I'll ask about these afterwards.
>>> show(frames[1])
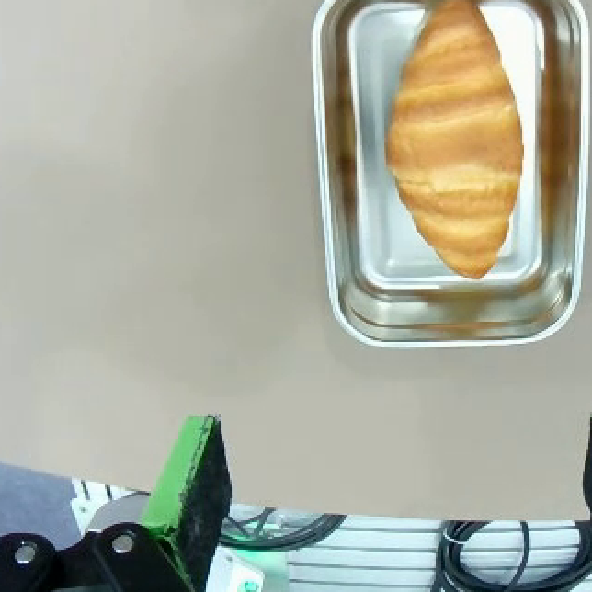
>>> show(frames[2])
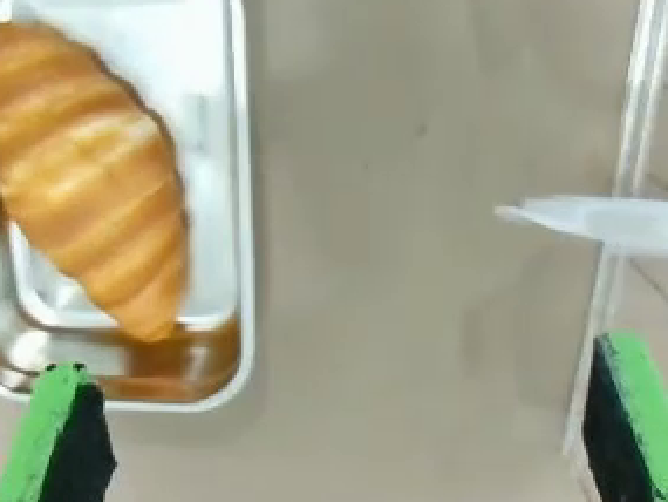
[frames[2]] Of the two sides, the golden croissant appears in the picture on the left.
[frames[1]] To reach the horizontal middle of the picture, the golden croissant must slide left.
